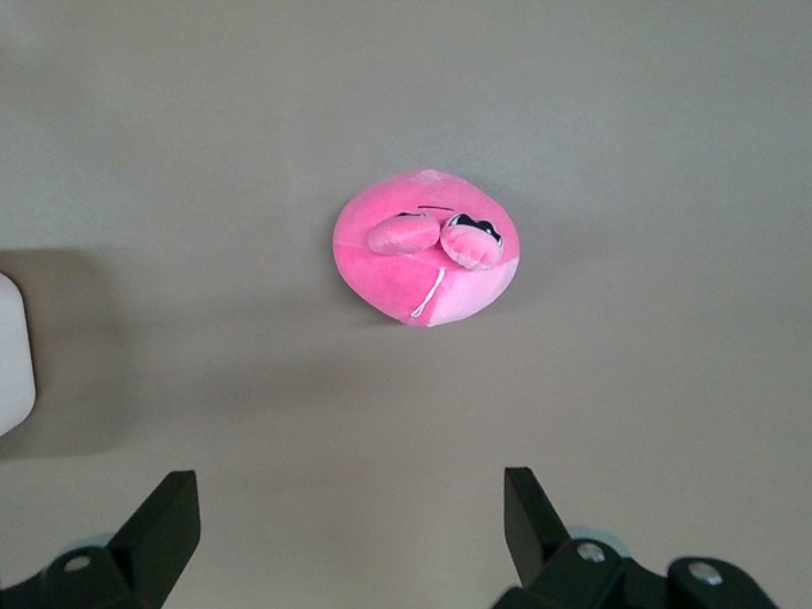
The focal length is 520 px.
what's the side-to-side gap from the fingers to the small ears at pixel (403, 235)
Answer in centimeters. right by 2.8 centimeters
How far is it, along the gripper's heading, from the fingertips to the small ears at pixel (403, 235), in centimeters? 27.5 centimeters
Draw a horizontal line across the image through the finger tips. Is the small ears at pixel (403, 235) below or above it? above
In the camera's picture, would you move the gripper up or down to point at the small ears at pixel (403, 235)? up
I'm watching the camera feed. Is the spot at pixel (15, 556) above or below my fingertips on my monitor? below
